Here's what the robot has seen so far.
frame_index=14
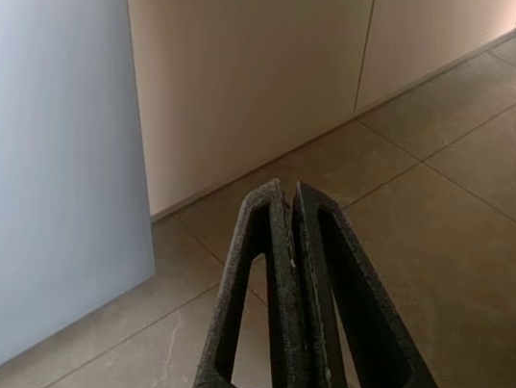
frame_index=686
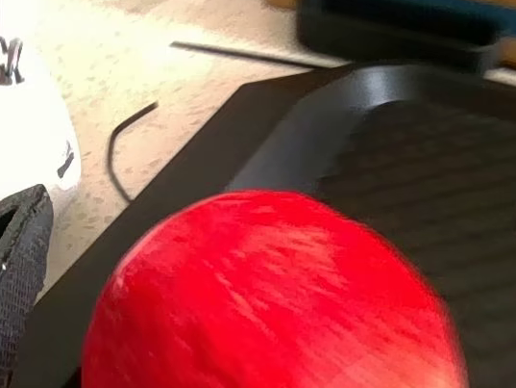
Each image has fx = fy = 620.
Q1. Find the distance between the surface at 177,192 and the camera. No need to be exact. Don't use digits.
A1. Twenty-one centimetres.

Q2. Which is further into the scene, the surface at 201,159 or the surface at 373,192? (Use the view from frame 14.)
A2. The surface at 373,192.

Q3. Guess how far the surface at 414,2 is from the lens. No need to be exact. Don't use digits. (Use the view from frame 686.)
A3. Twenty-nine centimetres.

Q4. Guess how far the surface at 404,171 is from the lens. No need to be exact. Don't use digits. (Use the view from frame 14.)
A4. One hundred fifty-three centimetres.

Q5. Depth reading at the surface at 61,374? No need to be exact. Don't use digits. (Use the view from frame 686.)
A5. Seventeen centimetres.

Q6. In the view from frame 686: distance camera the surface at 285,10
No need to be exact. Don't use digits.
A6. Thirty-three centimetres.

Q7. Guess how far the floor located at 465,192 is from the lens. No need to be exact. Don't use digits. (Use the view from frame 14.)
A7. One hundred forty-nine centimetres.

